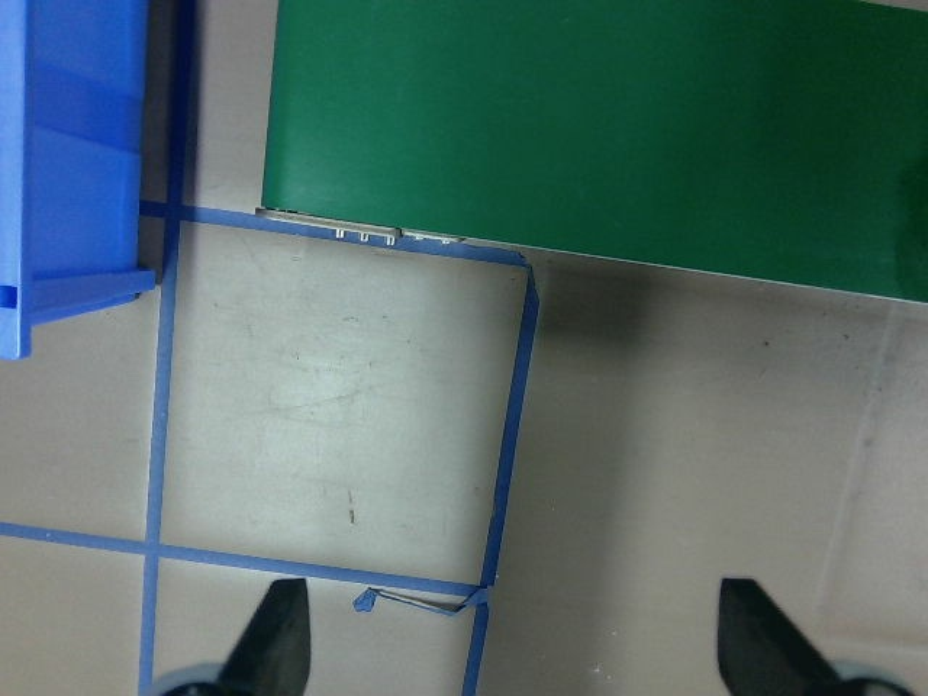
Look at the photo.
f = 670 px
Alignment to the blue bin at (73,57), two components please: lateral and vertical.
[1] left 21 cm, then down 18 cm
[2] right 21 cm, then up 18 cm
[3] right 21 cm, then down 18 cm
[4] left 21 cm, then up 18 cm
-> [4] left 21 cm, then up 18 cm
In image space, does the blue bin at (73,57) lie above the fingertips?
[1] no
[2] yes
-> [2] yes
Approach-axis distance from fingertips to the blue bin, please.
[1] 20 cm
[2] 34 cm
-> [1] 20 cm
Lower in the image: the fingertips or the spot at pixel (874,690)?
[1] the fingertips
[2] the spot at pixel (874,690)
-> [2] the spot at pixel (874,690)
